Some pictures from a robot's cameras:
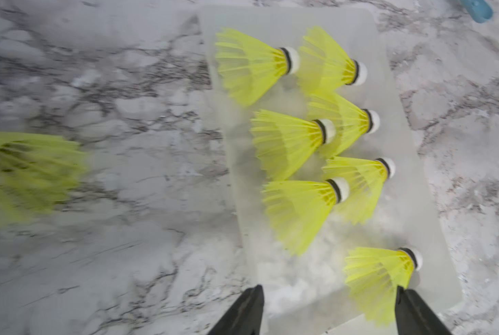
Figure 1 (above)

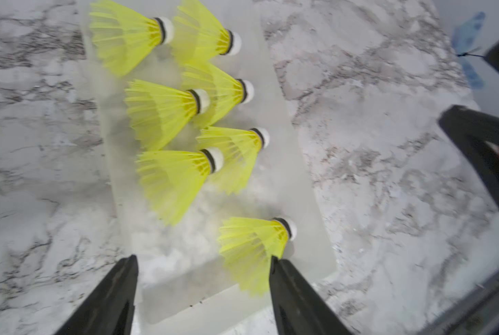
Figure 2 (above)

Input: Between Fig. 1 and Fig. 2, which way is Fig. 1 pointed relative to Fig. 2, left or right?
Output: Left.
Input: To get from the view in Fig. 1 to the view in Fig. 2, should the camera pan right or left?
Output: Right.
